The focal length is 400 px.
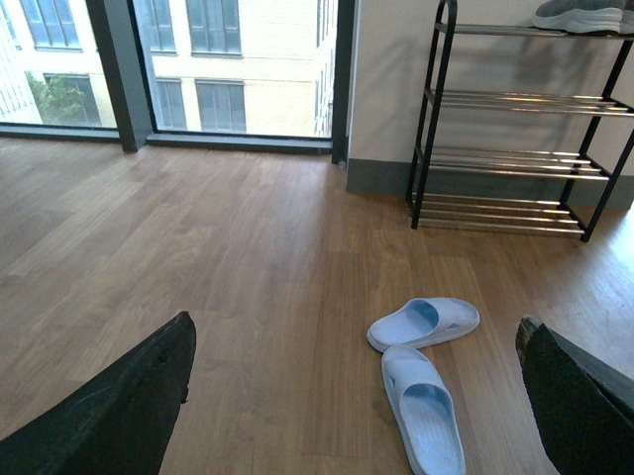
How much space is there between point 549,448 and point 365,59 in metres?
1.182

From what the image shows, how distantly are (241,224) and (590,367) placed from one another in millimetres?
1095

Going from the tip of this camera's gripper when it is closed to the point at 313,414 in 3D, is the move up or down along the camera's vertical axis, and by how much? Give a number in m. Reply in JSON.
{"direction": "down", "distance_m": 0.255}

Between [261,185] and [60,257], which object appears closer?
[60,257]

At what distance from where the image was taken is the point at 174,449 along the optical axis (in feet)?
1.894

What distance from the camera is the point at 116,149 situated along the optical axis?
164.1 centimetres

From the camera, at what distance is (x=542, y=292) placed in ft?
2.927

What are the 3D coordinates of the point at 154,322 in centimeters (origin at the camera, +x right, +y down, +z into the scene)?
(-32.9, 16.0, 79.6)

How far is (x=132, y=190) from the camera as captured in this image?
131.5 cm

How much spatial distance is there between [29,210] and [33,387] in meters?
0.731

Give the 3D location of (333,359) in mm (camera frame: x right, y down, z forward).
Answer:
(30, 214, 726)

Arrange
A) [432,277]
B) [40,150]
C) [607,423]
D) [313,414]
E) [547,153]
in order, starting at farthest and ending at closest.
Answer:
[40,150] > [547,153] > [432,277] > [313,414] > [607,423]

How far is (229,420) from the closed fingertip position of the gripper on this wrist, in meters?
0.602

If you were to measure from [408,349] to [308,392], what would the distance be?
187mm

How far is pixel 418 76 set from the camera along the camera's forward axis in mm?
1126

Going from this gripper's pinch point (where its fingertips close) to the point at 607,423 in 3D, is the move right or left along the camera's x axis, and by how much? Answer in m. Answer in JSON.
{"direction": "right", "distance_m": 0.044}

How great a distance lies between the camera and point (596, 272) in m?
0.957

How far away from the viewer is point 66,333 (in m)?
0.766

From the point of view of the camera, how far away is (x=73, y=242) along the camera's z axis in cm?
104.0

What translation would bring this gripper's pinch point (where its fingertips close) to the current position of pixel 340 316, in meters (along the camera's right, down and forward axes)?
(0.040, 0.130, 0.718)

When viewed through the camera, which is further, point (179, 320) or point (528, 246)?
point (528, 246)

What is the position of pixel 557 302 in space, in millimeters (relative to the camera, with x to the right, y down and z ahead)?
(529, 131, 863)

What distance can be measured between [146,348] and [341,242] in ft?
3.224

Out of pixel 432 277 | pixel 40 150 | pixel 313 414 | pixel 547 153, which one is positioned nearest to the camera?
pixel 313 414

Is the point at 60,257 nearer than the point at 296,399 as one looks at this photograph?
No

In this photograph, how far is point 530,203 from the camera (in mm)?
1248

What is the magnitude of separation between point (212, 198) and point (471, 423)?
971 mm
